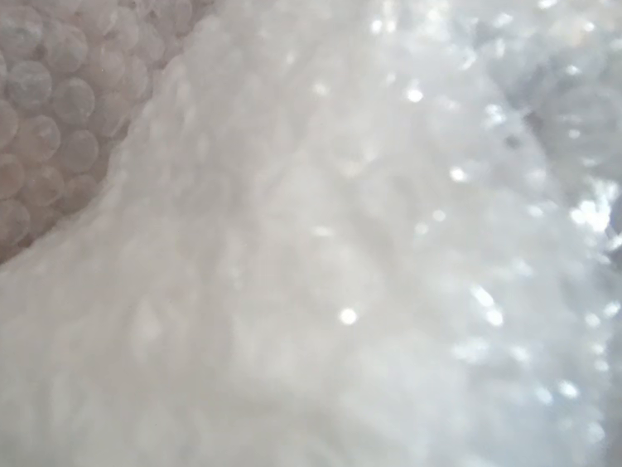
At what distance from the camera does the spot at pixel (14,27) appear? Give it in millimeters.
Answer:
about 95 millimeters
What's the camera's distance to the spot at pixel (465,314)? Give it in millimeters.
Answer:
about 61 millimeters
At what distance from the camera does the spot at pixel (486,44) appear? Give it in millimeters.
Answer:
about 71 millimeters
Give an estimate of the distance between the spot at pixel (465,314) and the spot at pixel (486,44). Give it in millimeters.
Answer:
about 29 millimeters
Depth of the spot at pixel (508,283) from the viewer? Give it in millimeters.
Answer:
about 64 millimeters
how far is the spot at pixel (609,253) from the spot at pixel (595,144) in real life
Give it in millimeters.
Answer:
about 12 millimeters
What's the range from the camera to the spot at pixel (609,253)? Give it in millimeters.
Answer:
about 78 millimeters
